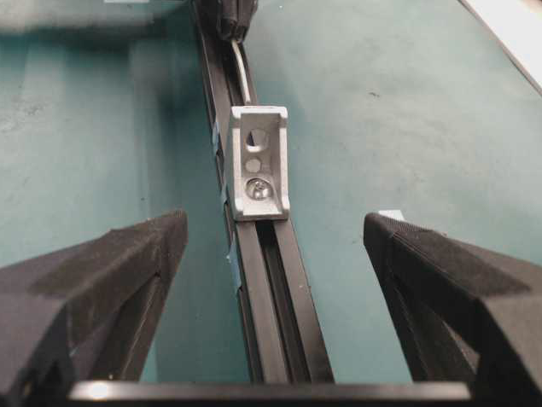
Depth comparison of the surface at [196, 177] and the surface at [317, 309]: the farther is the surface at [196, 177].
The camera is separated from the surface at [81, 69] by twenty-nine centimetres.
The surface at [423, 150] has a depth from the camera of twenty-eight centimetres.
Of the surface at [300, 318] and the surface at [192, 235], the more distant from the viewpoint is the surface at [192, 235].
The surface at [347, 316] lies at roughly twenty centimetres from the camera.
